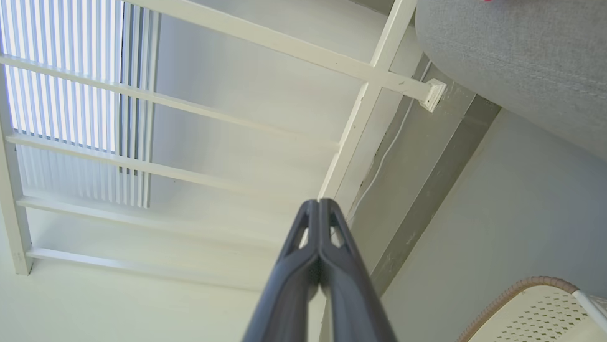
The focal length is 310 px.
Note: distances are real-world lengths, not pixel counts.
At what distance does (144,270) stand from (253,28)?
33.17 inches

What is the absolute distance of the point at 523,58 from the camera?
23.0 cm

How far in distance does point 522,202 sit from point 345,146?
40.8 cm

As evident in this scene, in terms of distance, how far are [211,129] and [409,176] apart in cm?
64.2

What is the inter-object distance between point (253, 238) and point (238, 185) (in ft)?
1.14

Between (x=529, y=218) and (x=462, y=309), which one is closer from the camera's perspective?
(x=529, y=218)

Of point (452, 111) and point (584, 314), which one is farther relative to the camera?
point (452, 111)

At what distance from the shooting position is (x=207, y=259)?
1061 mm

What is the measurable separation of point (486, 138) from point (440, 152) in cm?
9.8

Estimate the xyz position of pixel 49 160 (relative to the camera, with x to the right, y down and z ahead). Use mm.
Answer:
(-823, -34, 979)

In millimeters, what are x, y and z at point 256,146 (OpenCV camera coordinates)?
(-160, -84, 1061)

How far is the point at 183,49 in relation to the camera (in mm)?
898

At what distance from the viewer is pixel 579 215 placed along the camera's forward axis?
17.47 inches

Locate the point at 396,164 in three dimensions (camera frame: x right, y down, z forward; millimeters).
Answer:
(267, -16, 867)

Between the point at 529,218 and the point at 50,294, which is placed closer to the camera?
the point at 529,218

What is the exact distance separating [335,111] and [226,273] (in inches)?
26.42

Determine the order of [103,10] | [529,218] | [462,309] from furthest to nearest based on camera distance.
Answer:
1. [103,10]
2. [462,309]
3. [529,218]

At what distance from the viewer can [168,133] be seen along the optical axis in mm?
1017

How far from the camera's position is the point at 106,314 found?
37.69 inches

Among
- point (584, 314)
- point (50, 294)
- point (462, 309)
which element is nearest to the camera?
point (584, 314)

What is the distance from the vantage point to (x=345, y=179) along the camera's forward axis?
1.14 m

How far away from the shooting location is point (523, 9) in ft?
0.74

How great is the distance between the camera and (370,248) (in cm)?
89.9
